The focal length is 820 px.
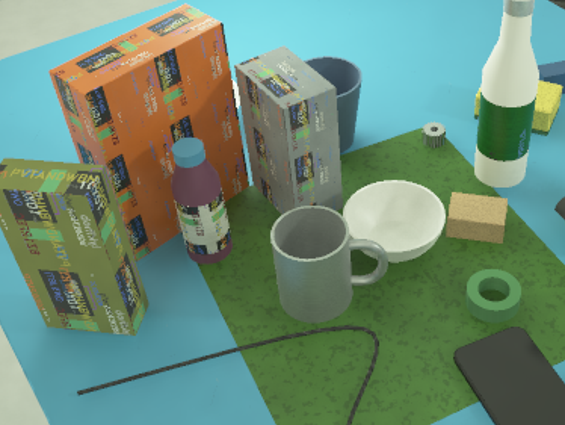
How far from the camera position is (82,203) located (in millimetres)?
707

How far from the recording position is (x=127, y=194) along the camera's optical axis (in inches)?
33.20

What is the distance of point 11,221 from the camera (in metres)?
0.742

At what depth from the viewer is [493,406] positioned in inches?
28.19

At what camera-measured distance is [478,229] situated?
860 mm

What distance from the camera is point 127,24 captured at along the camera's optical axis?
49.41 inches

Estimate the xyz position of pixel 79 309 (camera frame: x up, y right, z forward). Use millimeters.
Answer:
(-92, -191, 814)

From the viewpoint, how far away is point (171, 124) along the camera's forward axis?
83.9cm

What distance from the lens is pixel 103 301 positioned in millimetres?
798

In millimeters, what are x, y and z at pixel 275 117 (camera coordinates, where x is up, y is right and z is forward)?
(94, -6, 821)

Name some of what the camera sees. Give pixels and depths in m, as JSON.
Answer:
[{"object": "phone", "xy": [534, 410], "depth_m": 0.708}, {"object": "block", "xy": [564, 74], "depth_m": 1.024}, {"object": "bottle", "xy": [200, 203], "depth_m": 0.827}]
